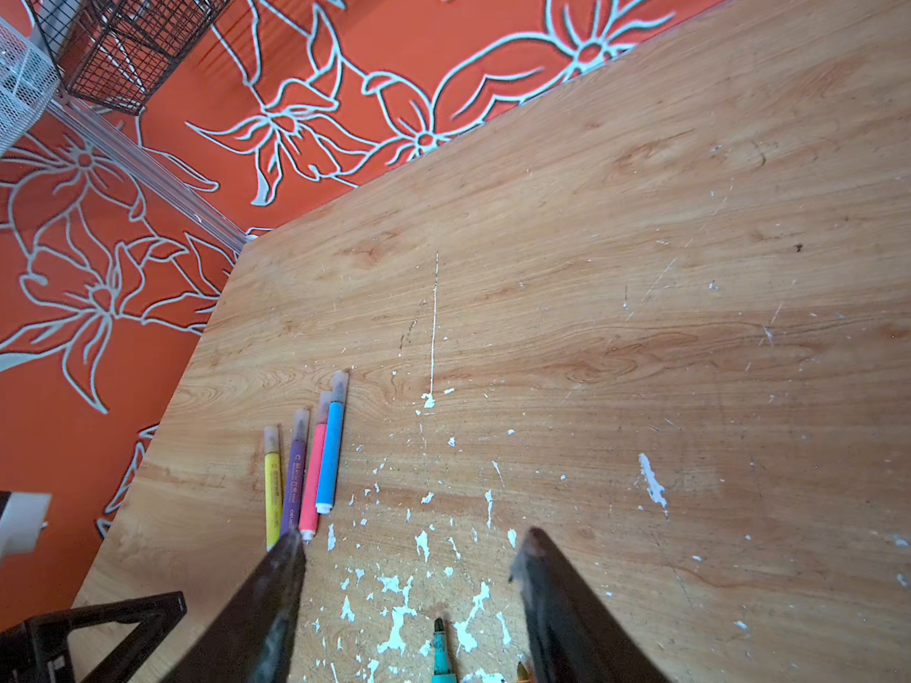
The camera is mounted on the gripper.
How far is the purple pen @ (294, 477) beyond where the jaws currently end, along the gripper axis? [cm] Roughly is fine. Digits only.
22
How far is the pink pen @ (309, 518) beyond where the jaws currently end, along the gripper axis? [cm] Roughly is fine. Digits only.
18
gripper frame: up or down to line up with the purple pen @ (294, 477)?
down
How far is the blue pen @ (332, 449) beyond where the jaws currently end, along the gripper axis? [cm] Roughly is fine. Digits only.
22
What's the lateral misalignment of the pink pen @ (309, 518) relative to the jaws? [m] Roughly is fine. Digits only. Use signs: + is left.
+0.09
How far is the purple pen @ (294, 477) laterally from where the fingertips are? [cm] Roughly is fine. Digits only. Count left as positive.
+11
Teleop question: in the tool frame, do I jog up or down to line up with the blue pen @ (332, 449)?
down
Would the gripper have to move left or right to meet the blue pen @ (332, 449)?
left
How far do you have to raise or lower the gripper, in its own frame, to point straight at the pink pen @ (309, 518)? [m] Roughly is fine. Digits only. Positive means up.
-0.21
